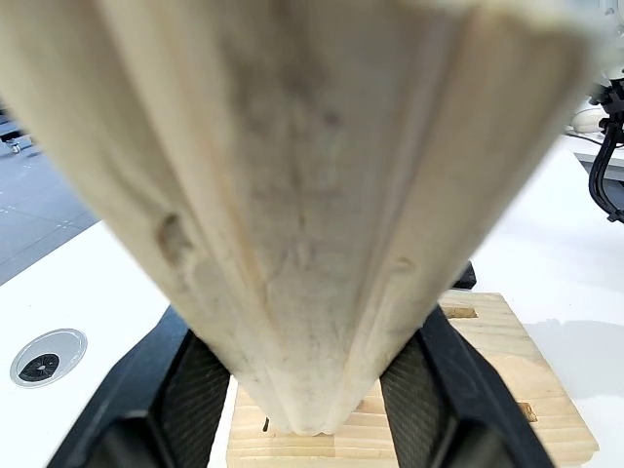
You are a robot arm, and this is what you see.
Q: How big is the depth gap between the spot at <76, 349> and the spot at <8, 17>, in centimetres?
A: Approximately 21.6 cm
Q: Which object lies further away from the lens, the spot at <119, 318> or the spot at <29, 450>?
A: The spot at <119, 318>
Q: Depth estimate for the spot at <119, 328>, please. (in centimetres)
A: Approximately 27.5 cm
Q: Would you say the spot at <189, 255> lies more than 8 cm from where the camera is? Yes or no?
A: No
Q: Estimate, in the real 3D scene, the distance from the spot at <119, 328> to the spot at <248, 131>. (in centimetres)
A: Approximately 30.7 cm
